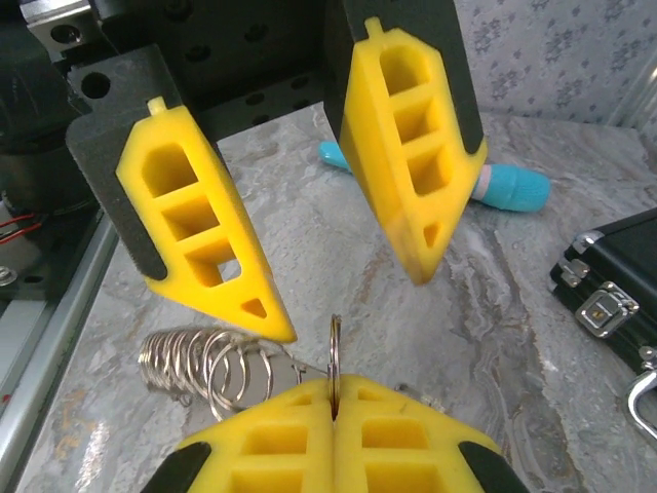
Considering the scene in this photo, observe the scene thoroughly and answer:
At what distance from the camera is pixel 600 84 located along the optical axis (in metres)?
0.64

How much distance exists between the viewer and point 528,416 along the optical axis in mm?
256

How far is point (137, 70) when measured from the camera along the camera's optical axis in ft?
0.29

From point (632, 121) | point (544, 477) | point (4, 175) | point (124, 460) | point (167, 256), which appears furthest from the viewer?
point (632, 121)

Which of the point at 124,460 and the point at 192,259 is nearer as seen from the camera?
the point at 192,259

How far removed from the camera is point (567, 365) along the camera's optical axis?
28.9 cm

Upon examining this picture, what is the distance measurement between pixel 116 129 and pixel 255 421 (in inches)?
2.62

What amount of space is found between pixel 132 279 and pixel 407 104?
26.0cm

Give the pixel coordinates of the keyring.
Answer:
(334,354)

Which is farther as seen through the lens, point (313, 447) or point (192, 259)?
point (192, 259)

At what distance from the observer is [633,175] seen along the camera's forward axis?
0.53m

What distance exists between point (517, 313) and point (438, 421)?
0.926ft

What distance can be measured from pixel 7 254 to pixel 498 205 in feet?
1.39

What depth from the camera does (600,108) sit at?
0.67 m

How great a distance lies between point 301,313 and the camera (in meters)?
0.29

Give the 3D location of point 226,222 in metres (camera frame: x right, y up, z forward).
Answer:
(-0.024, 0.006, 0.092)

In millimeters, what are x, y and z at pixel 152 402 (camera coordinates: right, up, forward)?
(-102, -89, 229)

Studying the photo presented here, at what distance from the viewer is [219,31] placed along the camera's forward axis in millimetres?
97
